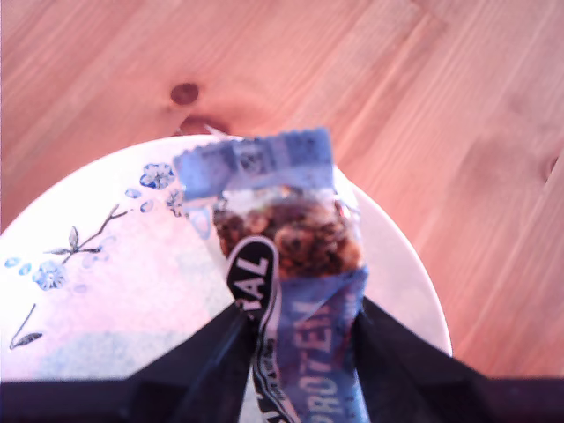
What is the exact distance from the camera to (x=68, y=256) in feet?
0.58

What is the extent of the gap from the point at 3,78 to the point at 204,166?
187 millimetres

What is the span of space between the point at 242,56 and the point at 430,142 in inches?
4.60

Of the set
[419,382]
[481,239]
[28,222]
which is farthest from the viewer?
[481,239]

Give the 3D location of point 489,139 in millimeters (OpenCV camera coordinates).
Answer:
(114, -43, 227)

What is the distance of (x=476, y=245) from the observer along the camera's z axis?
0.693ft

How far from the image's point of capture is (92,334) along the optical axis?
17.7 centimetres

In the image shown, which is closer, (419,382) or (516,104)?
(419,382)

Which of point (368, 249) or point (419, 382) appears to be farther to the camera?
point (368, 249)

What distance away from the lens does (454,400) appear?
0.202 ft

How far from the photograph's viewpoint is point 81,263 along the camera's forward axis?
0.590 feet

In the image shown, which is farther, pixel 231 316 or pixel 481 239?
pixel 481 239

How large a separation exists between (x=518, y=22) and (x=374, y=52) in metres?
0.10

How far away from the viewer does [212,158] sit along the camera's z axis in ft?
0.32

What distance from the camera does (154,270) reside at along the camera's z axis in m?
0.19

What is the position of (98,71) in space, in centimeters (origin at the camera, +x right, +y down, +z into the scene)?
(-10.4, -7.9, 21.9)

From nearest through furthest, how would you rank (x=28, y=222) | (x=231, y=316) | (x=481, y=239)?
(x=231, y=316), (x=28, y=222), (x=481, y=239)

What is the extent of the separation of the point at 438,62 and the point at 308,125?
8.9cm

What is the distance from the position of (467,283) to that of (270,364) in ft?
0.44

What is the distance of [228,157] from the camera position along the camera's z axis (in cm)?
9.6

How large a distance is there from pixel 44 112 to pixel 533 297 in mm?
273

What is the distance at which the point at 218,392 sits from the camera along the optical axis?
92mm

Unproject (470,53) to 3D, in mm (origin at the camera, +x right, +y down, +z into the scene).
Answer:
(109, -98, 240)
